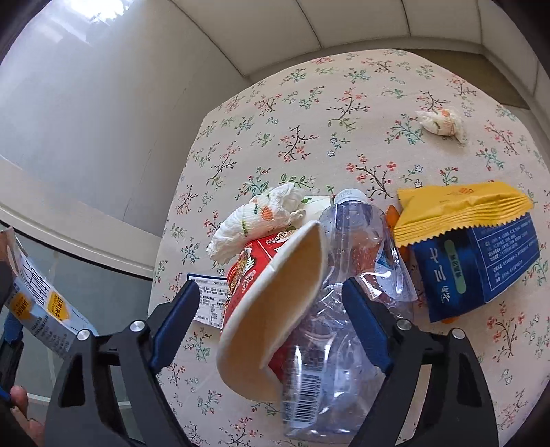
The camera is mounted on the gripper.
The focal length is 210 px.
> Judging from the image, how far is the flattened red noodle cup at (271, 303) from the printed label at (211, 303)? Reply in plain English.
In the real scene, the flattened red noodle cup and the printed label are separated by 5.7 in, point to point.
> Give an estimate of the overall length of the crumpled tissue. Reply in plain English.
At full length, the crumpled tissue measures close to 3.7 in.
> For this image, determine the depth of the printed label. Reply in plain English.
In camera coordinates, the printed label has a depth of 8.5 in.
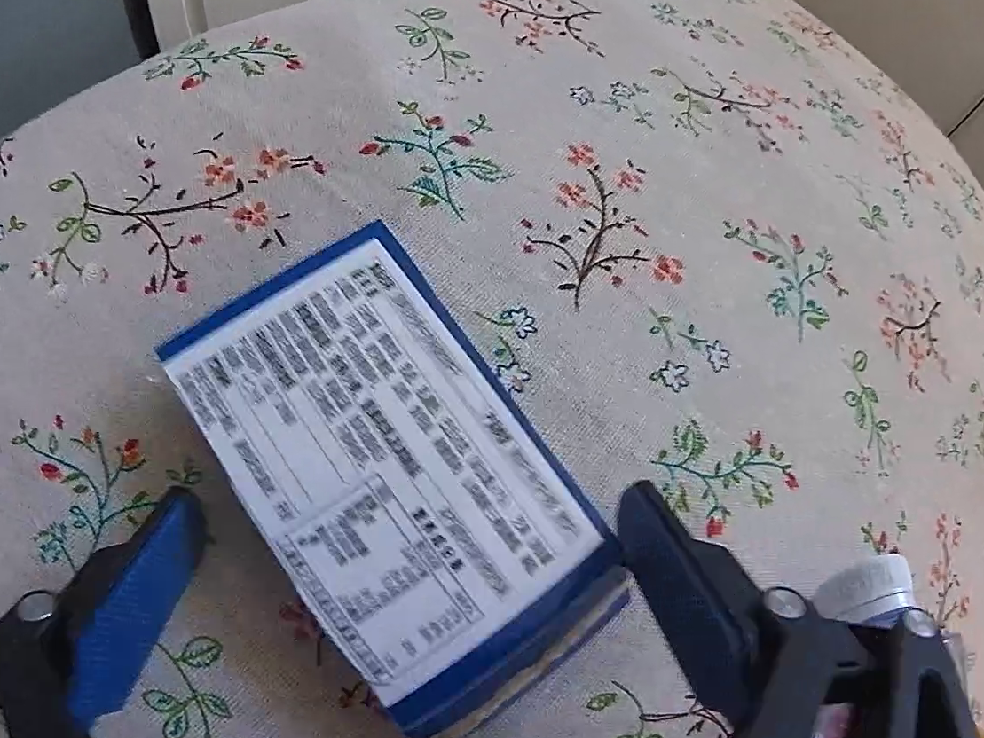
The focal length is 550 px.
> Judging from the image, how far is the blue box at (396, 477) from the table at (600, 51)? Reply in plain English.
In the real scene, the blue box and the table are separated by 7.2 in, point to point.
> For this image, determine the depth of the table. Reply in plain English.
In camera coordinates, the table has a depth of 7.3 in.
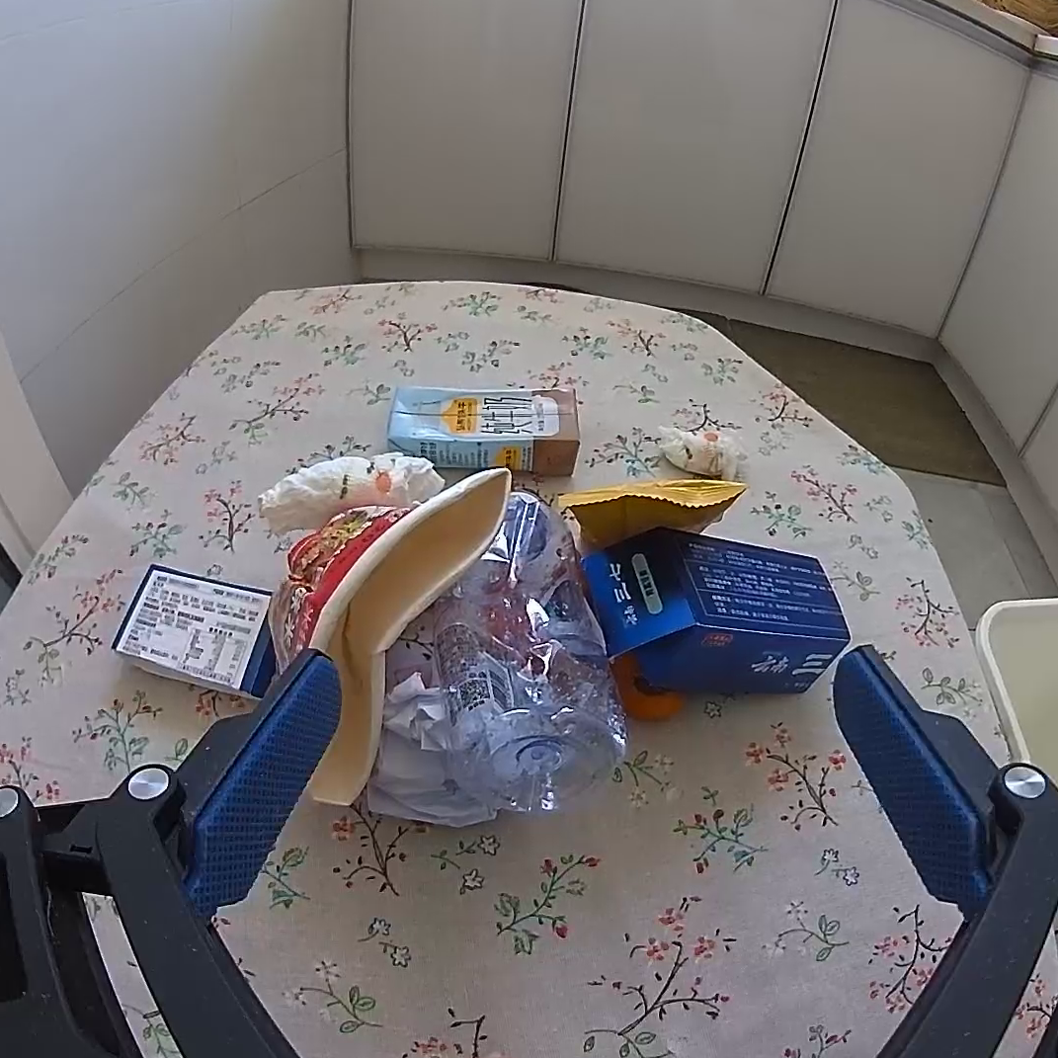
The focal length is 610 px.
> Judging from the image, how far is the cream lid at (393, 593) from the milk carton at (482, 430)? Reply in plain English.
In the real scene, the cream lid and the milk carton are separated by 7.2 in, point to point.
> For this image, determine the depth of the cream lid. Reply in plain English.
In camera coordinates, the cream lid has a depth of 8.0 in.
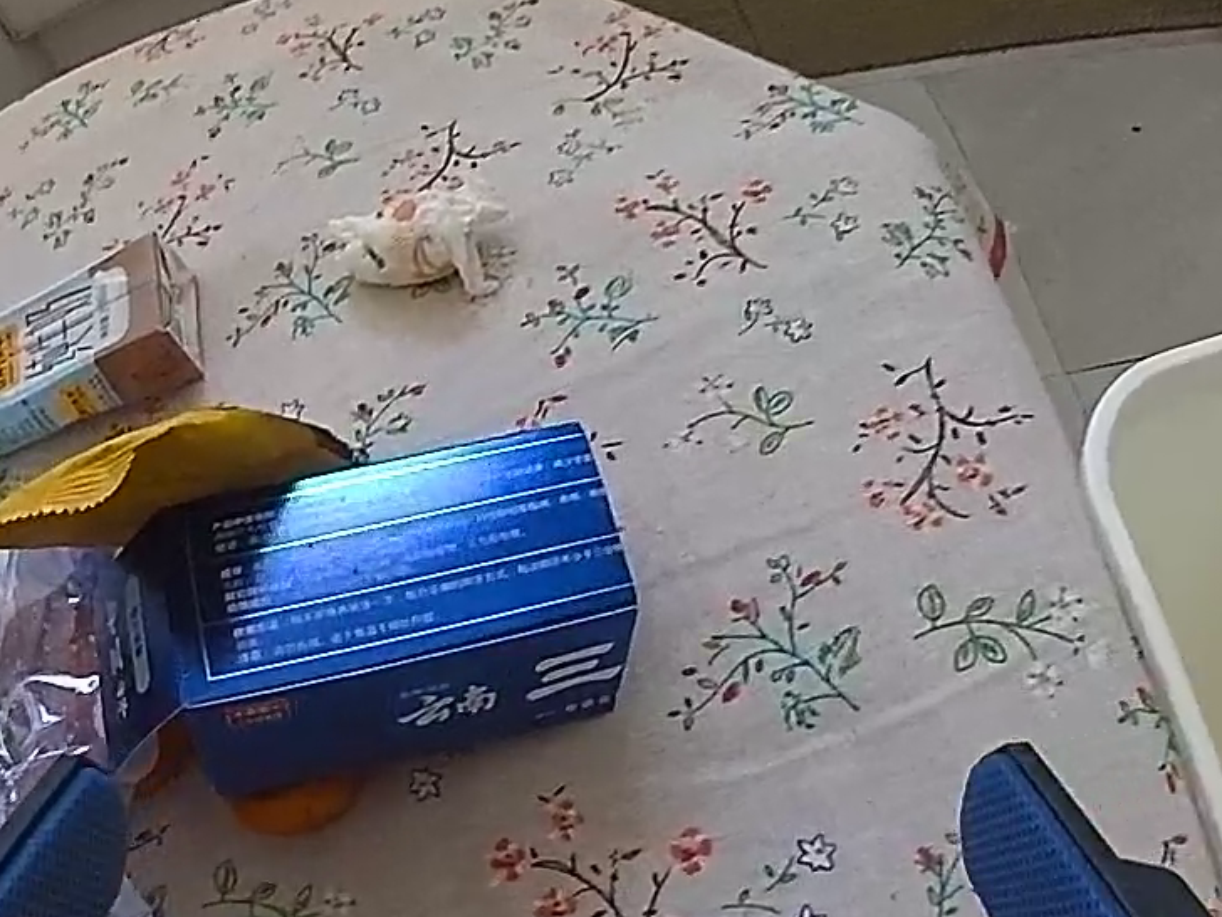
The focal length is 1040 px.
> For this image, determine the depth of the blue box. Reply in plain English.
In camera coordinates, the blue box has a depth of 8.9 in.
